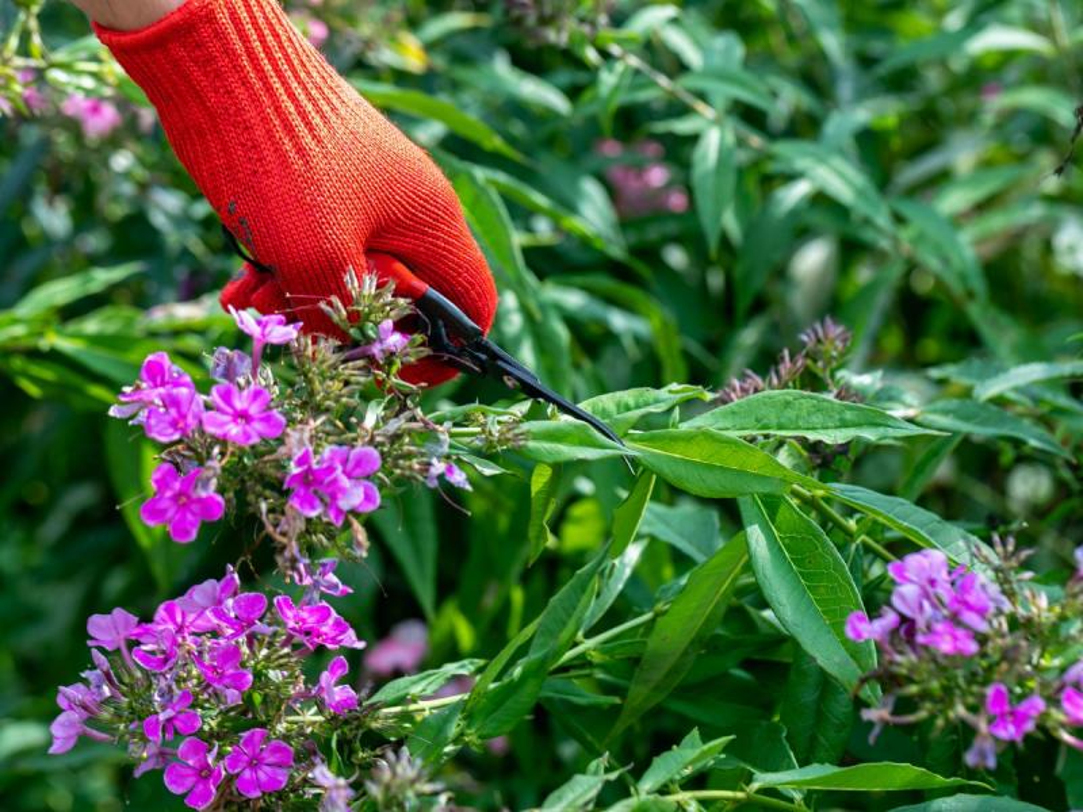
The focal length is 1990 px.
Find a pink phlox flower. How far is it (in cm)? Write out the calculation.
Pixel: (316, 624)
Endpoints: (274, 604), (363, 646)
Size in the image = sqrt((363 - 274)^2 + (646 - 604)^2) = 98 px
Real size: about 3.5 cm
Distance from the camera = focal length * real size / size in the image = 1990 * 3.5 / 98 = 71.1 cm
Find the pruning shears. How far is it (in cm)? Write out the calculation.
Pixel: (460, 337)
Endpoints: (222, 229), (623, 443)
Size in the image = sqrt((623 - 222)^2 + (443 - 229)^2) = 455 px
Real size: about 17.5 cm
Distance from the camera = focal length * real size / size in the image = 1990 * 17.5 / 455 = 76.5 cm
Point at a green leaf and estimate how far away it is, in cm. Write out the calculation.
Pixel: (804, 417)
Endpoints: (685, 422), (934, 433)
Size in the image = sqrt((934 - 685)^2 + (433 - 422)^2) = 249 px
Real size: about 9.1 cm
Distance from the camera = focal length * real size / size in the image = 1990 * 9.1 / 249 = 72.7 cm
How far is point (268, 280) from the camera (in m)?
0.790
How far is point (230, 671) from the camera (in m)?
0.680
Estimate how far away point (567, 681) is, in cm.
79.3
